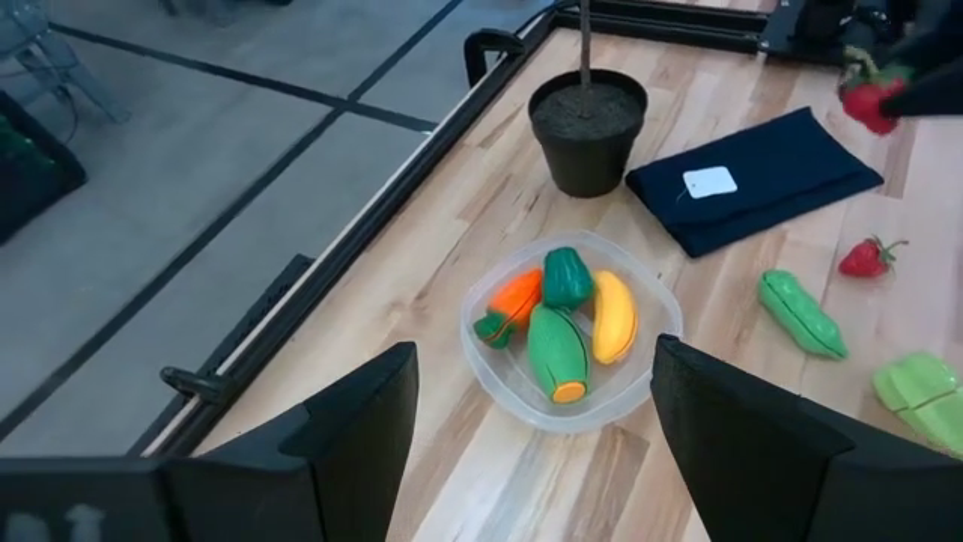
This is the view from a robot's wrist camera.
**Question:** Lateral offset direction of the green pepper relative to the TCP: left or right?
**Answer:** right

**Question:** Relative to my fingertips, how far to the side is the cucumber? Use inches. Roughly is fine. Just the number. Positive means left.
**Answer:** -2

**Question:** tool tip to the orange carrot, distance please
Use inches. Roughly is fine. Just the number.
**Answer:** 13

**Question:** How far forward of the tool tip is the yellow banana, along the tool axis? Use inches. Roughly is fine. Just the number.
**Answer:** 11

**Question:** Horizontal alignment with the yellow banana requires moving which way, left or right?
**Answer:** right

